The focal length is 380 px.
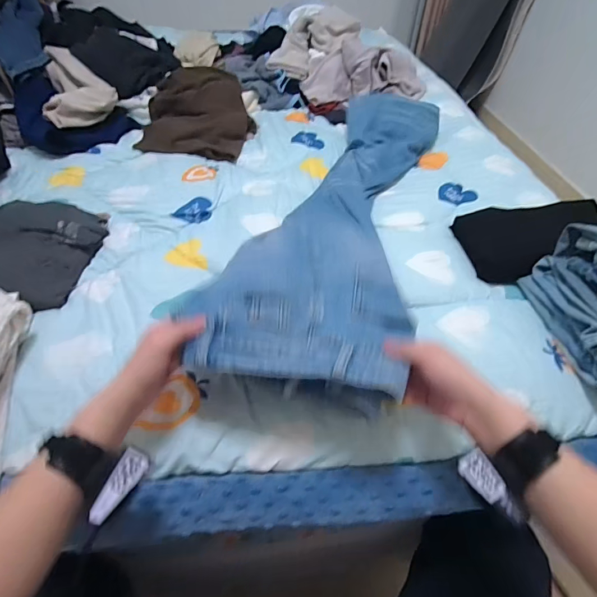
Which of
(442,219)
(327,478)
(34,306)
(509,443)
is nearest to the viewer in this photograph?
(509,443)

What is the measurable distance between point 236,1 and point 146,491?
2.758 metres

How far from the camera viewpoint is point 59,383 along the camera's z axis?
0.506 metres

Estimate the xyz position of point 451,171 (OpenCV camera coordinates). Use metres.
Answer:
(0.361, -0.298, 0.903)

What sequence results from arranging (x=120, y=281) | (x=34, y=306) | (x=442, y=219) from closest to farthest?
(x=34, y=306), (x=120, y=281), (x=442, y=219)

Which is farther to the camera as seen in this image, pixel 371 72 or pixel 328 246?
pixel 371 72

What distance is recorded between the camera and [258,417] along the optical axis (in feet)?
1.598

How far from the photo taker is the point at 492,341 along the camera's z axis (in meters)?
0.559

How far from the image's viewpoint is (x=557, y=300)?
588 millimetres

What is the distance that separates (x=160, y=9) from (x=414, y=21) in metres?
1.480

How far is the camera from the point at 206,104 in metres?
1.014

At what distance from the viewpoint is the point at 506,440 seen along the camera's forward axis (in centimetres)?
36.4

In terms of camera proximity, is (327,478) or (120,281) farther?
(120,281)

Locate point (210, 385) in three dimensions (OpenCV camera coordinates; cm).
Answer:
(-11.7, 11.5, 51.0)

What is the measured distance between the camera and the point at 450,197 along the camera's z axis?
84.6 centimetres

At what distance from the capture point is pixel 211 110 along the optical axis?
1015 mm

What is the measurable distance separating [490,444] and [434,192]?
0.628m

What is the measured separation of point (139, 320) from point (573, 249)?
0.670m

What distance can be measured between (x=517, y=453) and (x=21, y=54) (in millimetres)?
1221

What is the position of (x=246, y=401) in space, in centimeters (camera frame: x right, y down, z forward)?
(-6.7, 13.3, 49.8)

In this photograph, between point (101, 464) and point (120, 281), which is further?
point (120, 281)

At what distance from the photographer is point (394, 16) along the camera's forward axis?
90.50 inches

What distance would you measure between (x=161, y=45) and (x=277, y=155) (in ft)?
2.172
